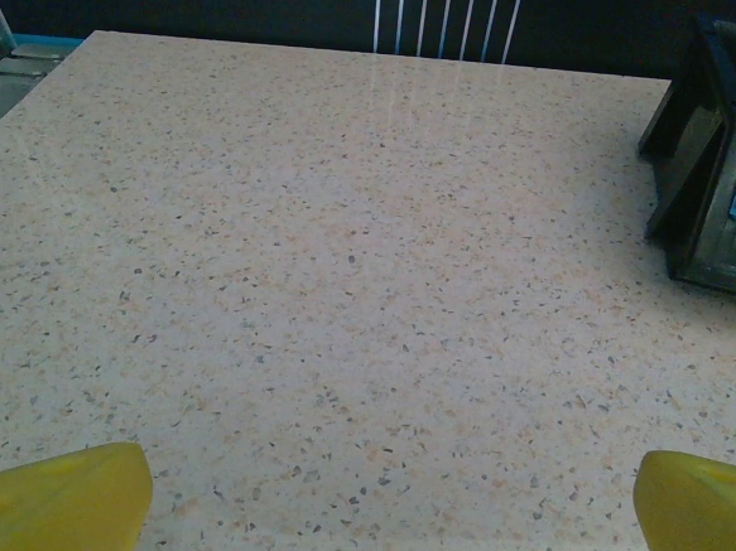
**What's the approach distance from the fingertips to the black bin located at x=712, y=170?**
5.8 in

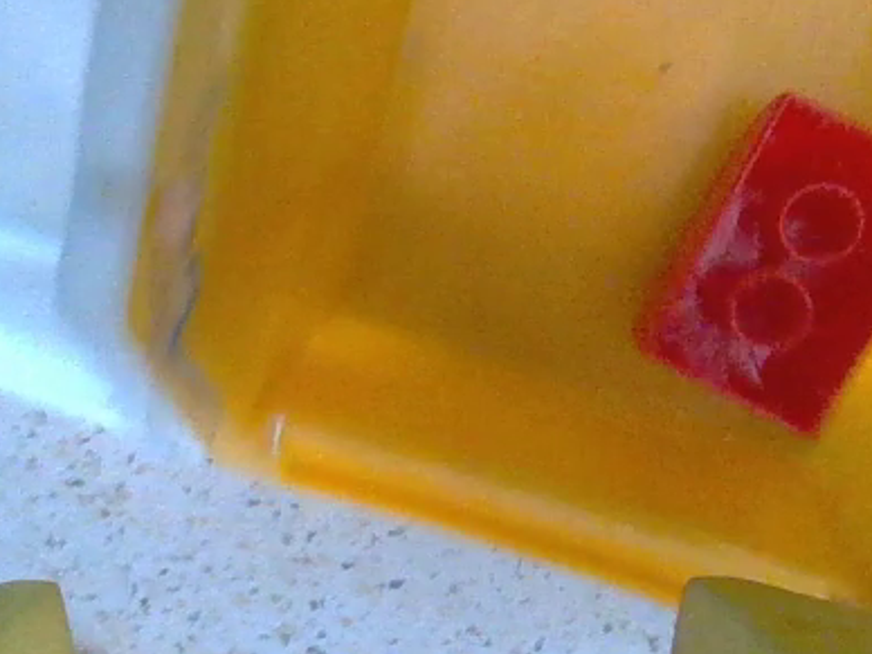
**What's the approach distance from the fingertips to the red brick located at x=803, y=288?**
2.1 in

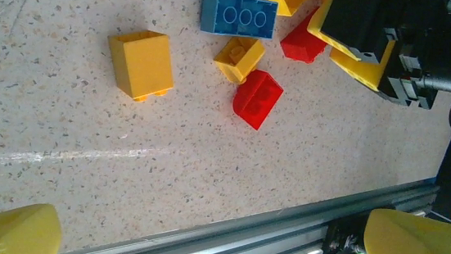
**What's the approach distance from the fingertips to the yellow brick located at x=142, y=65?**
5.2 in

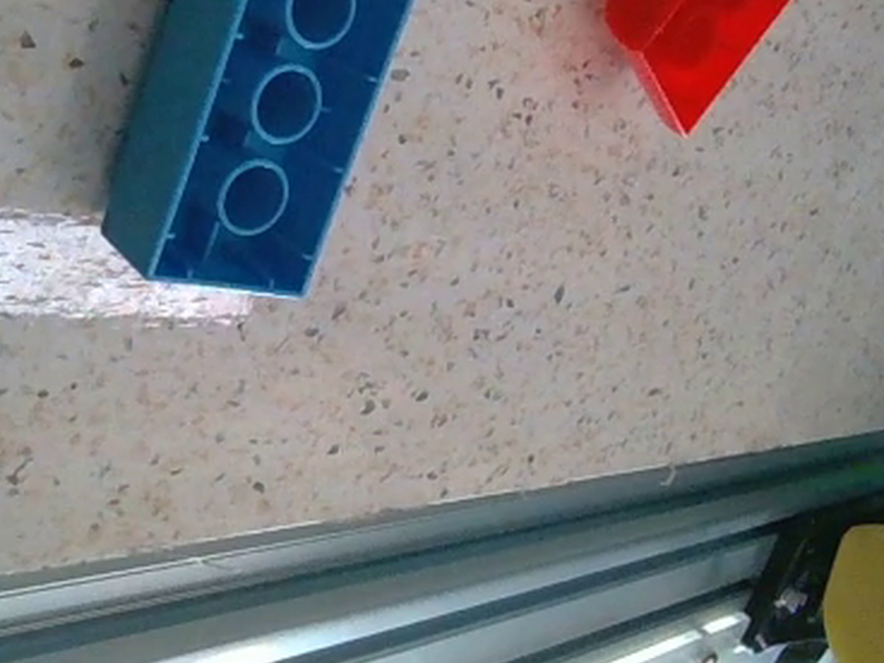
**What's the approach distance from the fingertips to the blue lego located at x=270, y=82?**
3.1 in

